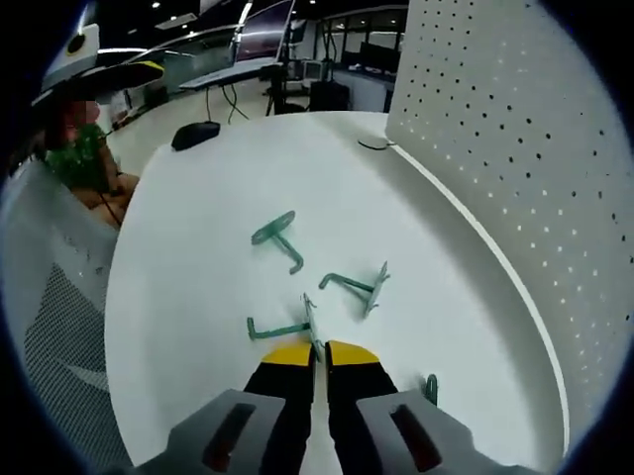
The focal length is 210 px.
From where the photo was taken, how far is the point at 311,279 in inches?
6.21

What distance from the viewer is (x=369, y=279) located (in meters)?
0.16

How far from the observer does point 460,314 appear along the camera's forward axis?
143 mm

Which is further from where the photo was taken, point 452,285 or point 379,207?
point 379,207

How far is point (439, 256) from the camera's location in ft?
0.59

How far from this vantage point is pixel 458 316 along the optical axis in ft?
0.46

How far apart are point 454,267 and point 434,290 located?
0.04m

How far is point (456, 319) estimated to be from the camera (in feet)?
0.46

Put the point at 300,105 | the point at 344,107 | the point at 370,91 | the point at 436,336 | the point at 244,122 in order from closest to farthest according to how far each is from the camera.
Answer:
1. the point at 436,336
2. the point at 244,122
3. the point at 370,91
4. the point at 344,107
5. the point at 300,105

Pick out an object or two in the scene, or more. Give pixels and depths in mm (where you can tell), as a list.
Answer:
- black mouse (195, 136): 291 mm
- white perforated panel (515, 139)
- green hook (287, 327): 133 mm
- white table (198, 257): 161 mm

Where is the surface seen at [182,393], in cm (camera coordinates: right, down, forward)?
(-9.4, 10.2, 9.2)

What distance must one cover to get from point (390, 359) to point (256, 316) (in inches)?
3.87

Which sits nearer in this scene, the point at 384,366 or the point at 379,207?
the point at 384,366

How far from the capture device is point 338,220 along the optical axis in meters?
0.20

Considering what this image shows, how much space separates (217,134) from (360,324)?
38.9cm

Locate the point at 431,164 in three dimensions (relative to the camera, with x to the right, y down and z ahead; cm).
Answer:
(15.8, -11.4, 25.2)

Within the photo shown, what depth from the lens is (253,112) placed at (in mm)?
2605

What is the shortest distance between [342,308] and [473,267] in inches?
5.76
